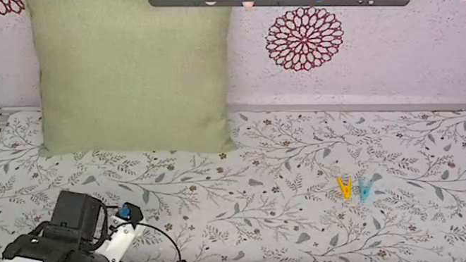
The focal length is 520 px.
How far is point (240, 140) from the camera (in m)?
1.186
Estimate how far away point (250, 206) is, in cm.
107.2
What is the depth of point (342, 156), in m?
1.163
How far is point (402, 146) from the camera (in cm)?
117.8
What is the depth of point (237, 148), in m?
1.173
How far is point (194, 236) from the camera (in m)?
1.025
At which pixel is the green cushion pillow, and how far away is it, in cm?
(134, 60), 100.0 cm
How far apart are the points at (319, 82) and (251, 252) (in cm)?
47.1
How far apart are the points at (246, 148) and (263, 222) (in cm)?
19.9
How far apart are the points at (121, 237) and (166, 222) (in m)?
0.248
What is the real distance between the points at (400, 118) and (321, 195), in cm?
31.1
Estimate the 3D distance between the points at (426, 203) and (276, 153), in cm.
32.6
